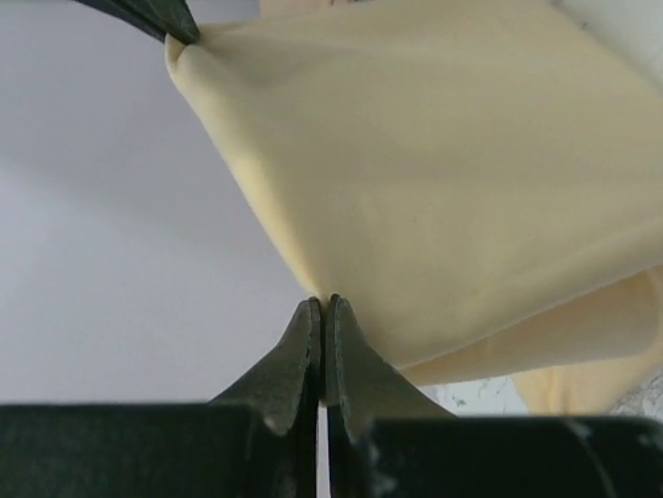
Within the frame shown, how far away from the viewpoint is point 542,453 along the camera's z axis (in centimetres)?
3.2

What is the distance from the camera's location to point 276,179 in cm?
19.2

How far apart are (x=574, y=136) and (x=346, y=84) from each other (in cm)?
11.0

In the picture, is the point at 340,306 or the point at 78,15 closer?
the point at 340,306

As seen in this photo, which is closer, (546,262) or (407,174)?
(546,262)

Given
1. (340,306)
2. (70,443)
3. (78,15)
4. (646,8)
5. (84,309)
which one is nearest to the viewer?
(70,443)

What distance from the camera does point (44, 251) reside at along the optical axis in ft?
1.959

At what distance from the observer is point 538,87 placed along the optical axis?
26.6cm

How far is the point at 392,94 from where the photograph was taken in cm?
25.2

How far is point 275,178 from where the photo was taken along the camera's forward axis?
192 mm

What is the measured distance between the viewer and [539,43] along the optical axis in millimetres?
295

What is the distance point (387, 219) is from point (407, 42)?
14.0 cm

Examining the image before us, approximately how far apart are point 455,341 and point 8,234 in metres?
0.600

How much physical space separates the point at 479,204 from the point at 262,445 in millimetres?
180

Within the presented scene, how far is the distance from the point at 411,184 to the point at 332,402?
14.0cm

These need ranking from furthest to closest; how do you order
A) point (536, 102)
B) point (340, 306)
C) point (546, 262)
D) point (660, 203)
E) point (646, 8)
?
point (646, 8)
point (536, 102)
point (660, 203)
point (546, 262)
point (340, 306)

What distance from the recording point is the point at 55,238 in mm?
607

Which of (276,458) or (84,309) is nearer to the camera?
(276,458)

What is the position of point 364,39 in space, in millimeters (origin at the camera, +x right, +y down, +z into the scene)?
(18, -115, 286)

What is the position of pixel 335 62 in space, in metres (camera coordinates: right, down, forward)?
(0.002, -0.096, 0.267)

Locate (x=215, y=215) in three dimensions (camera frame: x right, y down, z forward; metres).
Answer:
(-0.147, -0.042, 0.665)

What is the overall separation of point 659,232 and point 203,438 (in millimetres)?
212

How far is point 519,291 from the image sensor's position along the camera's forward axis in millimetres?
175
